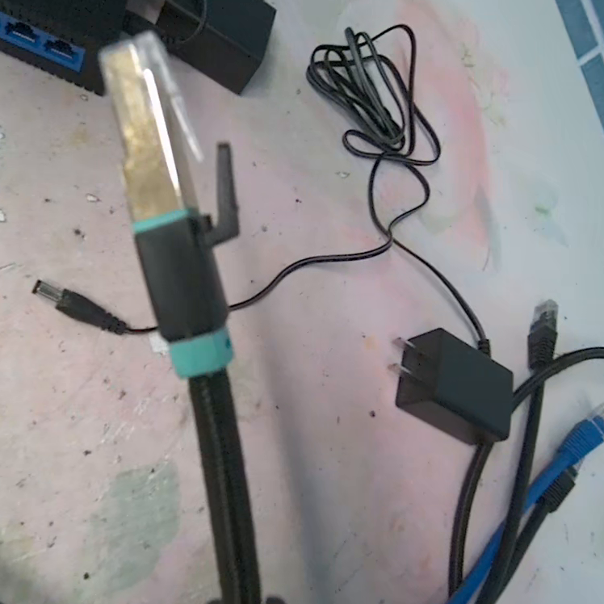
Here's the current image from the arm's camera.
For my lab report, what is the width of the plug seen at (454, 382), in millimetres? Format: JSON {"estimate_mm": 56}
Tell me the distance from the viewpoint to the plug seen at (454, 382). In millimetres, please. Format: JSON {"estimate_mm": 250}
